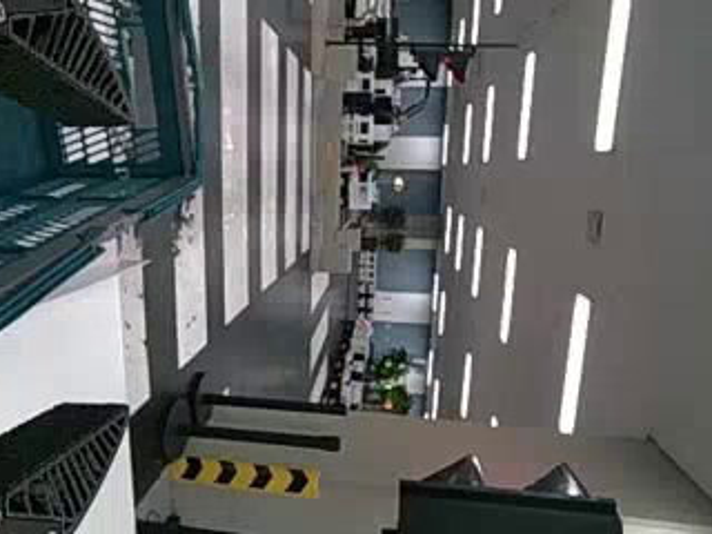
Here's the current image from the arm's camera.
**Could you estimate how far point (566, 219) is from the camera?**
By my estimate, point (566, 219) is 4.64 m from the camera.

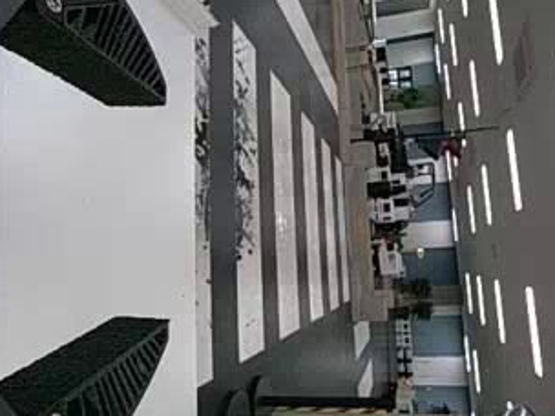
**Could you estimate how far point (293, 39) is from the camera?**
By my estimate, point (293, 39) is 4.21 m from the camera.

